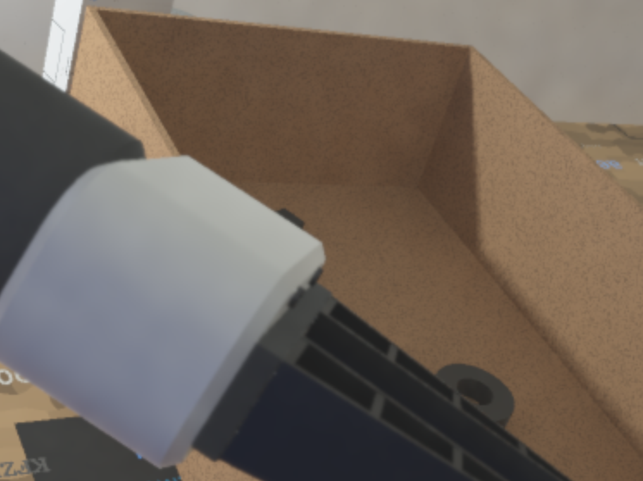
What's the depth to the point at x=371, y=69?
Approximately 111.1cm

Which one is more distant from the lens: the point at x=492, y=228 or the point at x=271, y=9?
The point at x=271, y=9

Compute the depth of the point at x=366, y=11 in camera coordinates.
Approximately 157.8cm

What is the depth value of the point at x=280, y=157?
Approximately 113.0cm

For the point at x=402, y=187 and the point at x=206, y=100, whose distance to the camera is larger?
The point at x=402, y=187

